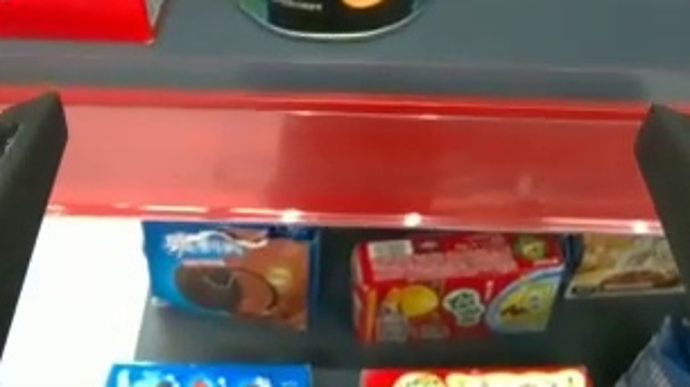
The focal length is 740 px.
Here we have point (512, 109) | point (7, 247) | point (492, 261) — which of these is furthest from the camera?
point (492, 261)

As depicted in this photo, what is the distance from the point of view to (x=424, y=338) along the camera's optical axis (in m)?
0.56

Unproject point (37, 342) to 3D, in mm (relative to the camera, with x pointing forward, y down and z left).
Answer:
(1118, 231, 475)

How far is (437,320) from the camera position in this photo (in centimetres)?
55.0

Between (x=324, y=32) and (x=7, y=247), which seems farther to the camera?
(x=324, y=32)

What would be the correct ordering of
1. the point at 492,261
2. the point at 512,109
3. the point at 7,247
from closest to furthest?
the point at 7,247
the point at 512,109
the point at 492,261

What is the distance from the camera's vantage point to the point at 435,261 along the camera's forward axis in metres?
0.53

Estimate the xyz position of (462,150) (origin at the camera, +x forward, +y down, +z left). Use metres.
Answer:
(0.207, -0.012, -0.032)

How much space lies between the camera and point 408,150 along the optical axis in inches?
8.13

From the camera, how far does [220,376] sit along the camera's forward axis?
46.3cm

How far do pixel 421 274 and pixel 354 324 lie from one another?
0.258 feet

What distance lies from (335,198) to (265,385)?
11.00 inches

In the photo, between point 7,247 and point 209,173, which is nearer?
point 7,247

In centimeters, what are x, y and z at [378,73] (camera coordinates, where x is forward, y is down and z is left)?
(20.6, -3.3, -0.9)

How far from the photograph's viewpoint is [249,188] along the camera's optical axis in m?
0.21

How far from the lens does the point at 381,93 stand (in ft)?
0.68

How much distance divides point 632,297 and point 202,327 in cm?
33.6

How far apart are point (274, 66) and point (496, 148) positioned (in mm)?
65

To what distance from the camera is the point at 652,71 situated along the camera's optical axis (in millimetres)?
207

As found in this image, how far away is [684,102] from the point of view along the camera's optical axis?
211 millimetres

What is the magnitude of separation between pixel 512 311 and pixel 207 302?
22.8 cm

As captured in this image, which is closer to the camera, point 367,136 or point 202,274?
point 367,136

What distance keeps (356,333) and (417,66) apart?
0.39 meters
